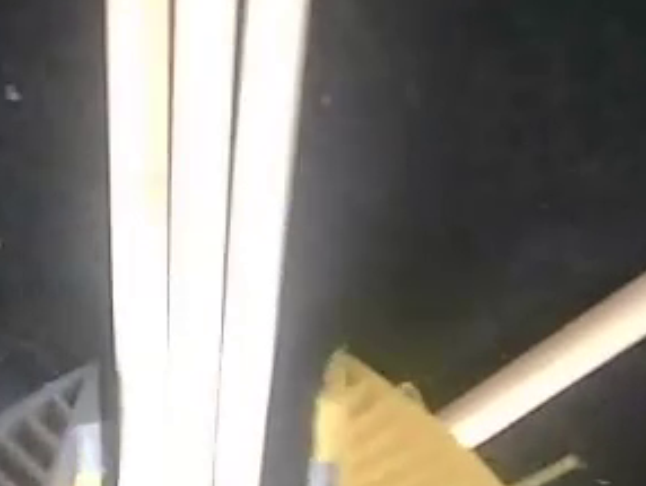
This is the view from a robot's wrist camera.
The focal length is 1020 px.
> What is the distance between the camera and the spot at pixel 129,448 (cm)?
About 12.8 cm from the camera.
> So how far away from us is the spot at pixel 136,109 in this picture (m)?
Maybe 0.108 m.
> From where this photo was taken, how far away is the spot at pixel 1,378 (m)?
Around 0.123 m.
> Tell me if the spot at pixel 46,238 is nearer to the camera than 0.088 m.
No
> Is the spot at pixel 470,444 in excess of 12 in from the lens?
No
